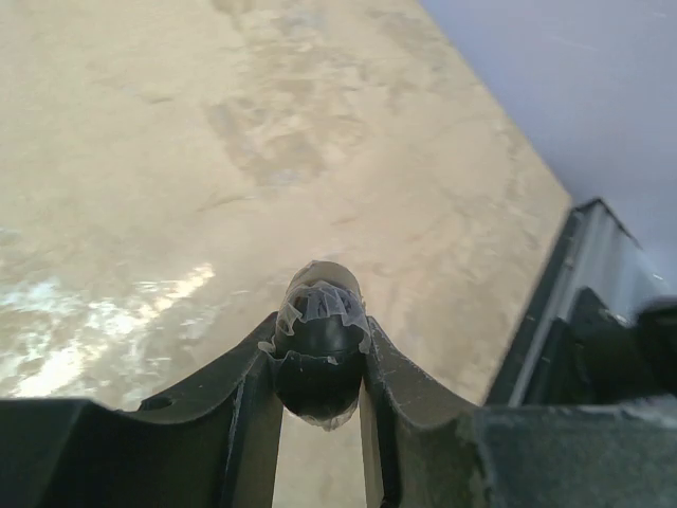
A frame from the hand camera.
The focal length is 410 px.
### From the point at (444, 139), how far is the point at (552, 315), in centimetres? Return JSON.
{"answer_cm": 21.2}

### Estimate the camera's range to the point at (361, 234). Measure in centimetres. Return JSON.
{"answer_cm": 31.5}

### which is nearer, the point at (552, 315) or the point at (188, 258)
Return JSON.
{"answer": "point at (188, 258)"}

### Roughly how much farther back than the point at (229, 382) is the point at (565, 291), in centimetres? Return JSON.
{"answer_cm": 36.0}

### Depth of the point at (43, 334) from the viewer, in centimetres? Return JSON.
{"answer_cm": 18.5}

### Camera distance of the point at (444, 139), in centimetres? Return JSON.
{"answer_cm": 43.2}

### How far are the point at (188, 258) and the point at (43, 334) from each other, in centimetres? Return JSON.
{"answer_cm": 7.7}

